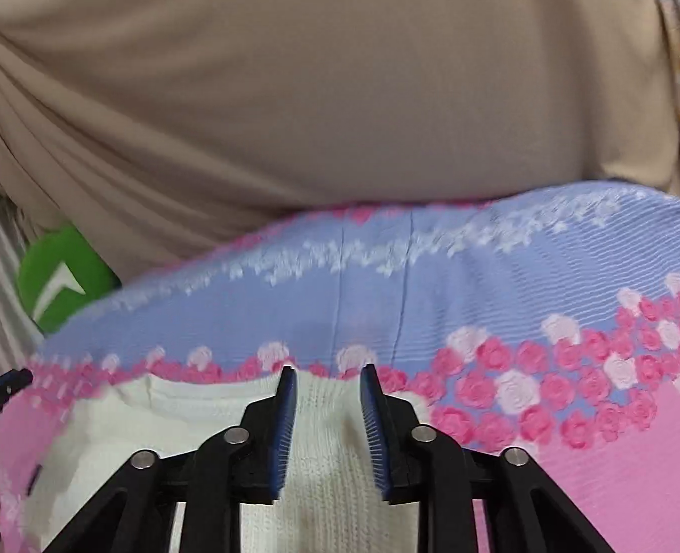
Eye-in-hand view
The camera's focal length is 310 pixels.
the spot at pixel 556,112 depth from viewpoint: 301 millimeters
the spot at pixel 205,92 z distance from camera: 325 millimeters
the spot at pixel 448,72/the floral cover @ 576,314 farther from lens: the spot at pixel 448,72
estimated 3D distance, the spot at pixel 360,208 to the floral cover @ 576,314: 337 millimeters
